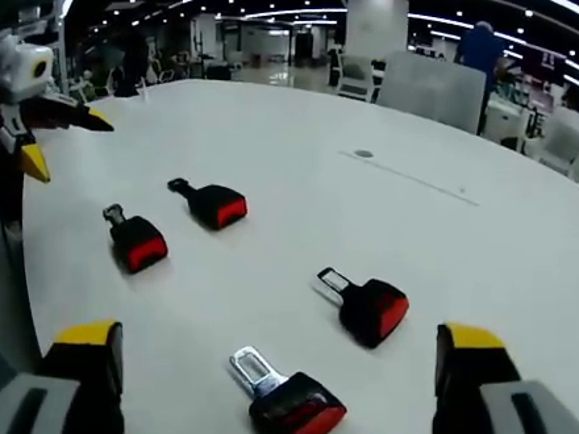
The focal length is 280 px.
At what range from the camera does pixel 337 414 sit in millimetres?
139

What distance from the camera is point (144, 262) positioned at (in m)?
0.254

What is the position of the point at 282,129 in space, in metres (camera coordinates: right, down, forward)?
(-0.016, -0.219, 0.672)

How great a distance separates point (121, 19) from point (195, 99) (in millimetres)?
6381

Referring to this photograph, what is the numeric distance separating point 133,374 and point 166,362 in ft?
0.098

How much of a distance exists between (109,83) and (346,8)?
5.078 metres

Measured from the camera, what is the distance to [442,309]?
0.233 m

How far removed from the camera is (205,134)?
2.050 ft

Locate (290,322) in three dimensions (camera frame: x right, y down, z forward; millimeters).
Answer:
(2, 90, 224)

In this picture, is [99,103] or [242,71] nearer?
[99,103]

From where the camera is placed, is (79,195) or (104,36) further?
(104,36)

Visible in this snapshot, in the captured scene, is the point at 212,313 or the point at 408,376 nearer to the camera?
the point at 408,376

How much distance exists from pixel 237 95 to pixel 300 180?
837 millimetres

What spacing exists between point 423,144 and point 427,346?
23.31 inches

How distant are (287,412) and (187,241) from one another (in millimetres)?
222

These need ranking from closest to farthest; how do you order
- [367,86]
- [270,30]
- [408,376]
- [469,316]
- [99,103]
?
1. [408,376]
2. [469,316]
3. [99,103]
4. [367,86]
5. [270,30]

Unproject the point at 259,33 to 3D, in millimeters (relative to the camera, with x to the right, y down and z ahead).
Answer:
(-632, -4330, 5495)

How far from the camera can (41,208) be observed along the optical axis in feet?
1.094

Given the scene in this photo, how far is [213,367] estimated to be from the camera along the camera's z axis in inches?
7.20

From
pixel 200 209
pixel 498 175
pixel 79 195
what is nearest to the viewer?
pixel 200 209

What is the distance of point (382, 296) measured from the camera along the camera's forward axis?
21.4cm

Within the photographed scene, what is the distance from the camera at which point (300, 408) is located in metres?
0.139

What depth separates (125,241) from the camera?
0.809 feet
